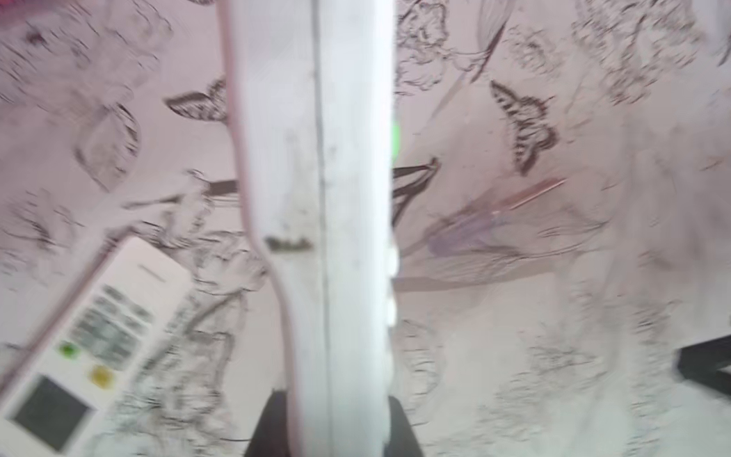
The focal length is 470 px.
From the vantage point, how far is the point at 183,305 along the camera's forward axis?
0.325m

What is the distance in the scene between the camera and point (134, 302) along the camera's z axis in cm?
30.2

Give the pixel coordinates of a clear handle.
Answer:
[460, 234]

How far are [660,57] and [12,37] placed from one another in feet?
2.032

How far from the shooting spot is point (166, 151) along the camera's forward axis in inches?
13.70

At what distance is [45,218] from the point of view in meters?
0.316

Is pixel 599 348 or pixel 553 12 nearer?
pixel 599 348

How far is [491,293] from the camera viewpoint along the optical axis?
0.383 meters

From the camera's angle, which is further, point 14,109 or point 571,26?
point 571,26

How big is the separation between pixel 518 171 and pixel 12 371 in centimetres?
39.7

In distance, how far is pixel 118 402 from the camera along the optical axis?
302 millimetres

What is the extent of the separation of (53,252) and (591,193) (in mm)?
433

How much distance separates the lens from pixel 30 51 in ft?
1.122

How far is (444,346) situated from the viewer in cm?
36.3

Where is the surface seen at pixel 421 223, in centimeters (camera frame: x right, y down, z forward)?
(4.3, -0.6, 38.5)

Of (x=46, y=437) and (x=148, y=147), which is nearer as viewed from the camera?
(x=46, y=437)

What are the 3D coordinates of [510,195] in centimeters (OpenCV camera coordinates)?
(12.3, -2.9, 41.2)
